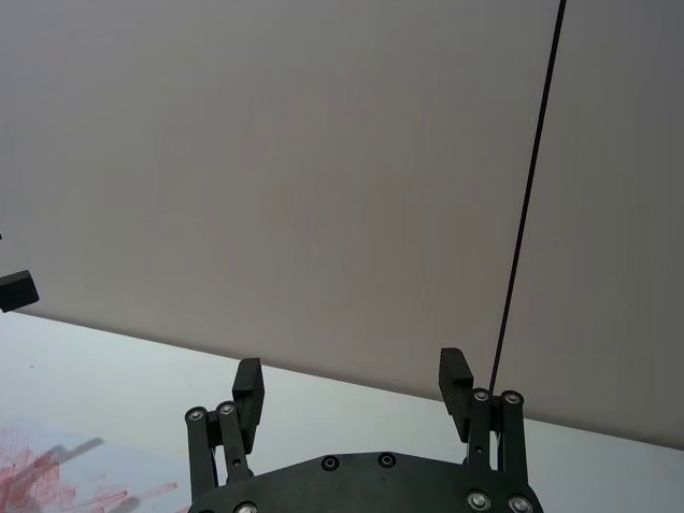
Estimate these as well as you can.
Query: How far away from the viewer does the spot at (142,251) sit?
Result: 0.553 m
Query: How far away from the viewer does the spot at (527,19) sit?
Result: 0.364 m
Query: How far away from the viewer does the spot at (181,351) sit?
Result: 0.517 m
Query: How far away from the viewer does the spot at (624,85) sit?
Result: 0.358 m
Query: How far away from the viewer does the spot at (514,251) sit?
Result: 0.420 m
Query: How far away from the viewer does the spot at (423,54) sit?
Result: 0.396 m
